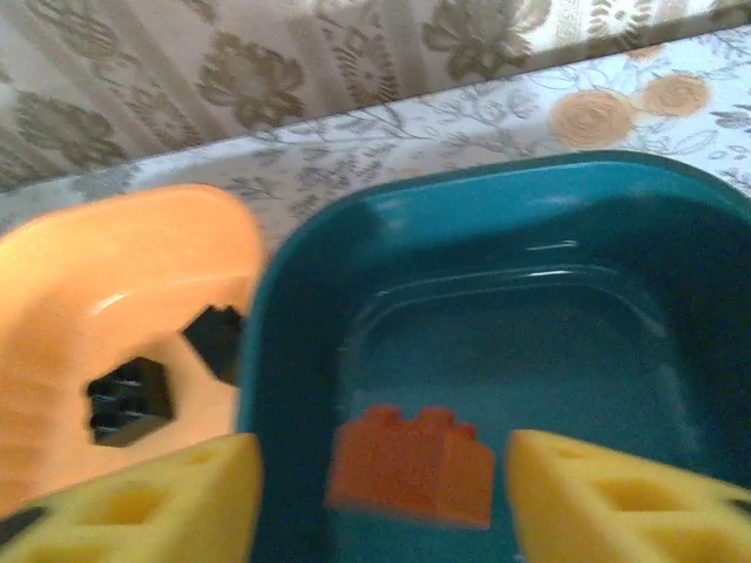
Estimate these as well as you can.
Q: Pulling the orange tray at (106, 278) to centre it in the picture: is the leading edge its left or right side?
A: right
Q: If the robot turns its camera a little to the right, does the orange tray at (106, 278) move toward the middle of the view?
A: no
